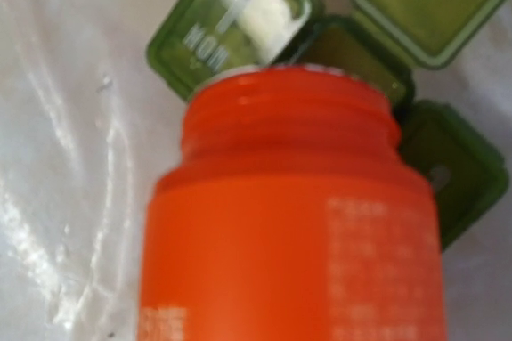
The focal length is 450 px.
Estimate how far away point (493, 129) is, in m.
0.128
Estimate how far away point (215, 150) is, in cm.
6.8
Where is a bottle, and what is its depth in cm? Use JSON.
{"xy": [294, 234], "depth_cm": 5.5}
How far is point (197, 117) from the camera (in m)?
0.075
